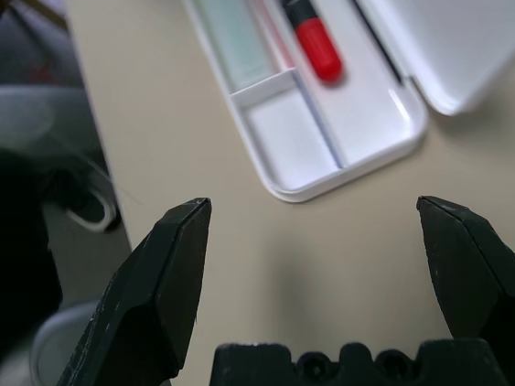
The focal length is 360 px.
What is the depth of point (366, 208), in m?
0.177
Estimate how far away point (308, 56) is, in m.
0.189
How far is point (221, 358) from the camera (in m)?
0.061
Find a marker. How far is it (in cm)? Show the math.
Location: (316, 43)
Edge pixels: (295, 29), (318, 17)
Span in pixels = sqrt((318 - 295)^2 + (29 - 17)^2) = 26 px
Physical span: about 1.4 cm
Distance from the camera = focal length * physical span / span in pixels = 360 * 1.4 / 26 = 19.4 cm
